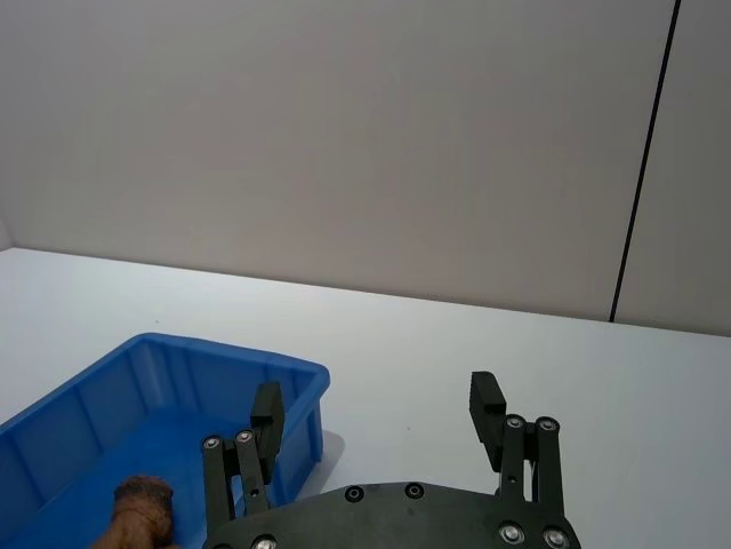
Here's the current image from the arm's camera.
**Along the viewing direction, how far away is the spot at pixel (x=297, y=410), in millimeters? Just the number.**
286

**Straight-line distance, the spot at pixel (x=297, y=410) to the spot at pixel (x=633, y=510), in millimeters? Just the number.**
230

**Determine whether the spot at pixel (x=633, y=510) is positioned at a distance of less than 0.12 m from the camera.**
no

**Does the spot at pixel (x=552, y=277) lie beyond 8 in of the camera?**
yes

